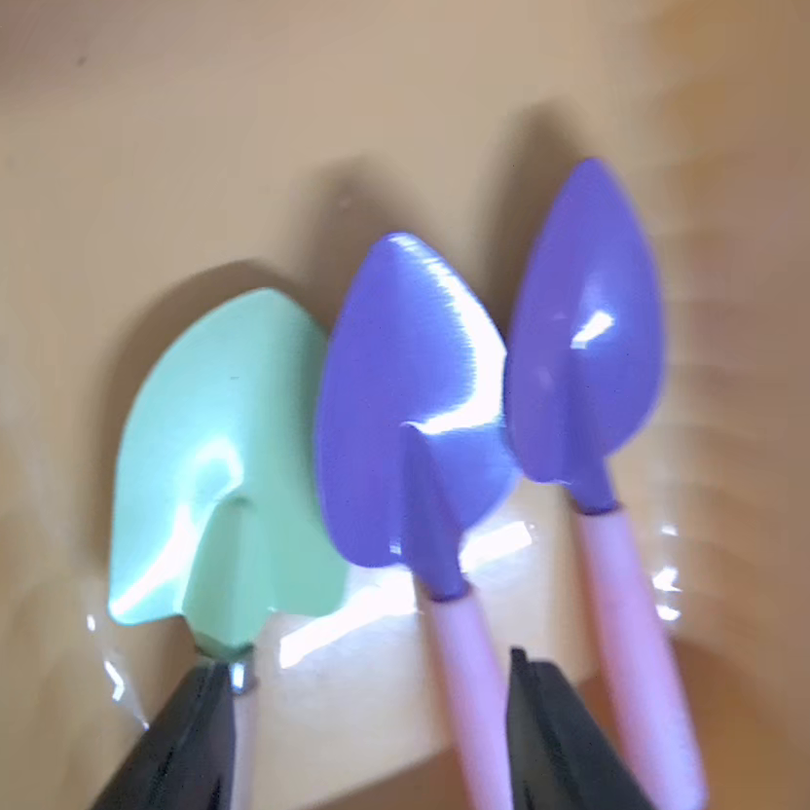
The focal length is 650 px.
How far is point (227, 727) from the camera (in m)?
0.102
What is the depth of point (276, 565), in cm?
20.6
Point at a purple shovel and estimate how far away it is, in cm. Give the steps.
Location: (588, 311)
Endpoints: (567, 182), (618, 731)
Apparent size = √((618 − 567)² + (731 − 182)²) = 551 px
Actual size ≈ 18.2 cm
Distance from the camera = focal length × actual size ÷ apparent size = 650 × 18.2 ÷ 551 = 21.5 cm
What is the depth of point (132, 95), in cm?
17.6
